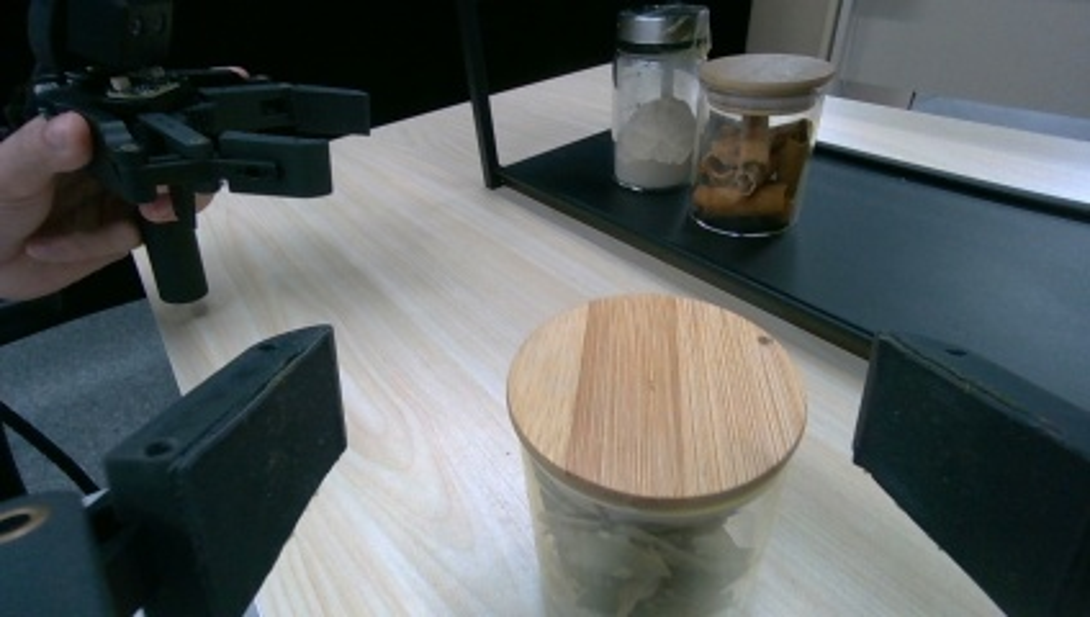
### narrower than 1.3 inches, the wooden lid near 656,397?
no

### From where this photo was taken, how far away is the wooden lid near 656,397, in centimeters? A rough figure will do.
13

